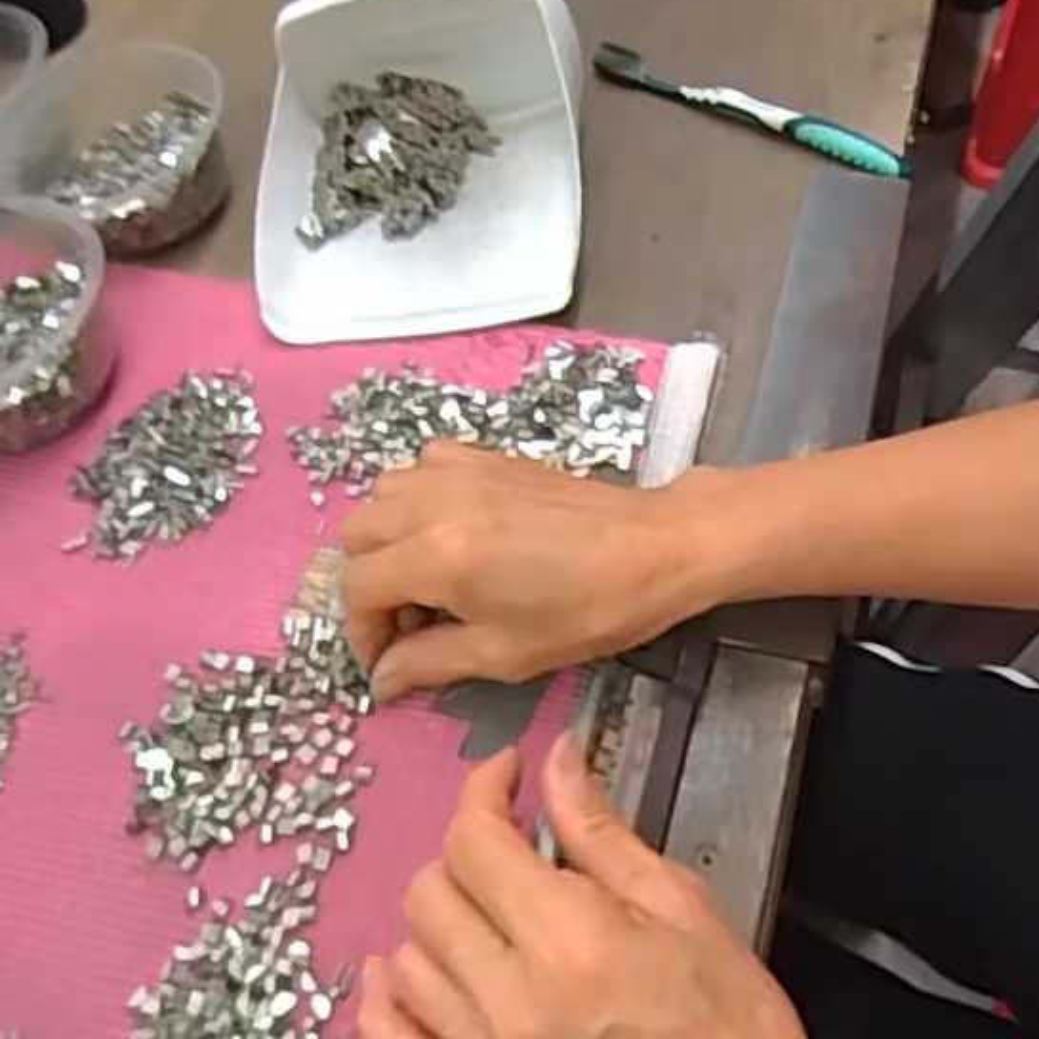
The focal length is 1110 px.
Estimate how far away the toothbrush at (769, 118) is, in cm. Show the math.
Edges: (593, 55), (908, 170)
Actual span parallel to the image plane ≈ 17.3 cm
Span in the image = √((908 − 593)² + (170 − 55)²) = 335 px
Depth = focal length × actual span / span in the image = 1110 × 17.3 / 335 = 57.3 cm
